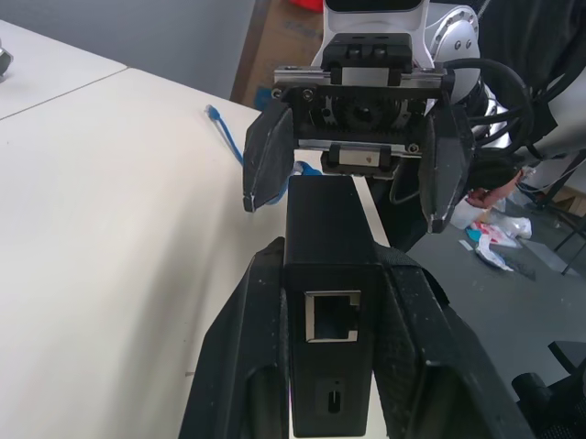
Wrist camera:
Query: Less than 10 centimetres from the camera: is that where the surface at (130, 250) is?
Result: no
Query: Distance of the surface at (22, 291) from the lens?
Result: Roughly 19 centimetres.
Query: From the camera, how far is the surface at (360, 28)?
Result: Somewhere near 17 centimetres.
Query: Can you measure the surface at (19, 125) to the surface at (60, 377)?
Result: 26 centimetres
